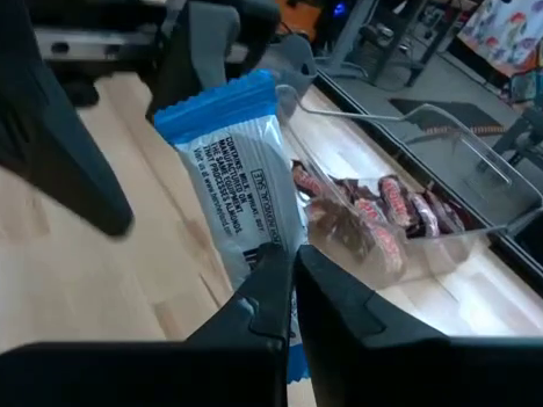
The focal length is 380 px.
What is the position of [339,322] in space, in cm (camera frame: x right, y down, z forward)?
(1.2, 2.1, 6.6)

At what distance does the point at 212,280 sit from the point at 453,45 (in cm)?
526.7

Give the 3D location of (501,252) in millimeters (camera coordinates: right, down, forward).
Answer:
(281, 60, 465)

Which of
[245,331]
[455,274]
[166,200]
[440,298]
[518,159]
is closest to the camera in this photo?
[245,331]

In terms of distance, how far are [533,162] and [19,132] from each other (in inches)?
131.01

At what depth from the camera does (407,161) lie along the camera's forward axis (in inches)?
21.23

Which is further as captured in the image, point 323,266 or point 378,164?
point 378,164

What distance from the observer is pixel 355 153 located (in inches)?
20.73

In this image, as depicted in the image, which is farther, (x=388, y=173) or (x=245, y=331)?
(x=388, y=173)

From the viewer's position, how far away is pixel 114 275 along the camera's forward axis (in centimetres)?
26.6

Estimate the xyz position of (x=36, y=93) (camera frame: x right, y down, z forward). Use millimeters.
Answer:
(-64, -30, 101)

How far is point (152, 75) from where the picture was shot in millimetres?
170

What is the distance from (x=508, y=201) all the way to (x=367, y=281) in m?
0.191

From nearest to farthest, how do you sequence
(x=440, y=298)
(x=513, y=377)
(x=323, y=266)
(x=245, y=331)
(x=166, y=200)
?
(x=513, y=377) → (x=245, y=331) → (x=323, y=266) → (x=166, y=200) → (x=440, y=298)

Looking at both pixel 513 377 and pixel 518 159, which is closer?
pixel 513 377

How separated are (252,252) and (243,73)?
129 millimetres

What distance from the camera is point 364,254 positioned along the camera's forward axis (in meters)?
0.358

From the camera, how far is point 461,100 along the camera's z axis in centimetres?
383.6

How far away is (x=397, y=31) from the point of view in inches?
123.63

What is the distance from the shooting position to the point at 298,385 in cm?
25.8

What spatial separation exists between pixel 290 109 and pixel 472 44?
16.057 ft

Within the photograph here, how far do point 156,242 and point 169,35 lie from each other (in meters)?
0.181

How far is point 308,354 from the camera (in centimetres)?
9.0
